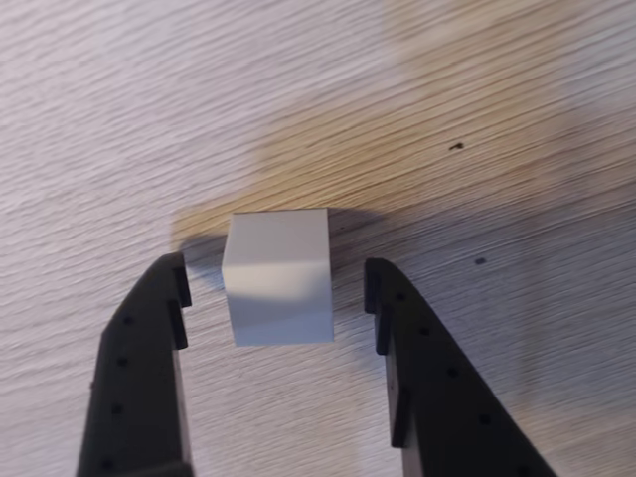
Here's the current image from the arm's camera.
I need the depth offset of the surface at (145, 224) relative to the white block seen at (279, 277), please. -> ~21 millimeters
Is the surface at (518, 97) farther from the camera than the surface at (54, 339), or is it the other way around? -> the surface at (54, 339)
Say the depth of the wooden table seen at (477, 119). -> ~120 millimeters
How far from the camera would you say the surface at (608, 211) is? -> ~132 millimeters
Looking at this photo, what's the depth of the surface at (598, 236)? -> ~135 millimeters
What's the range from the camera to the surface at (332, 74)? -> ~115 millimeters
